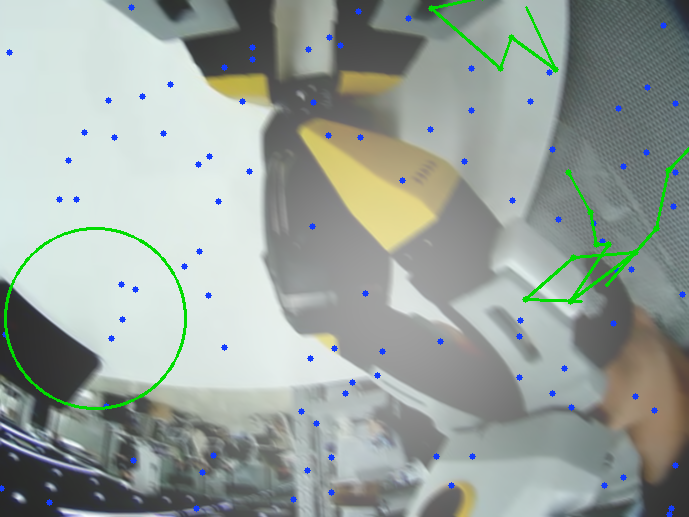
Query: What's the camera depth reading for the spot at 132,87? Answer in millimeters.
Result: 89
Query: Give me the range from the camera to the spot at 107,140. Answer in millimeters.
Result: 104
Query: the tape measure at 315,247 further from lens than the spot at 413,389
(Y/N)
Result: N.
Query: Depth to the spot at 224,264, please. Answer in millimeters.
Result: 191
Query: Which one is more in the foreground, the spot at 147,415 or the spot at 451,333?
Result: spot at 451,333
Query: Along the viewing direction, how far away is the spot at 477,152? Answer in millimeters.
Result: 153
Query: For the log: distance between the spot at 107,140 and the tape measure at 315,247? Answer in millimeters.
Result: 135
